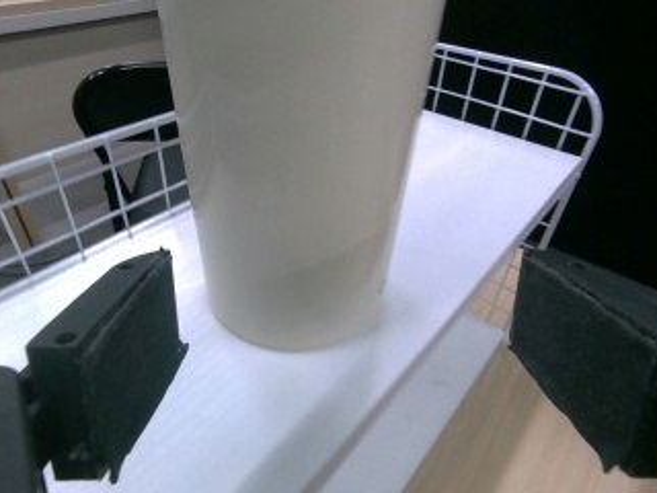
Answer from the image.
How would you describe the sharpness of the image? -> The image is somewhat soft and lacks fine detail.
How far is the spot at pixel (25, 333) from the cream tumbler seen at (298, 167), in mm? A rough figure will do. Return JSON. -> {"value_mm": 131}
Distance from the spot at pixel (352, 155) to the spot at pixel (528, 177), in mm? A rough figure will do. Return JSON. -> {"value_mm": 209}
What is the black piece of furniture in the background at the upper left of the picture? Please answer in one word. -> Chair
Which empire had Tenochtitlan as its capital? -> The Aztec Empire
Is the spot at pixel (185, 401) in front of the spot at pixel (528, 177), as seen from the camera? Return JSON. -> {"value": true}
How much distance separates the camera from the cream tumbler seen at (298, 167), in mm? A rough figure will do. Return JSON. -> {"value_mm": 124}
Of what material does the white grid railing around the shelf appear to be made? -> Coated metal wire
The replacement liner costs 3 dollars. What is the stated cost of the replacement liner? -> The replacement liner costs 3 dollars.
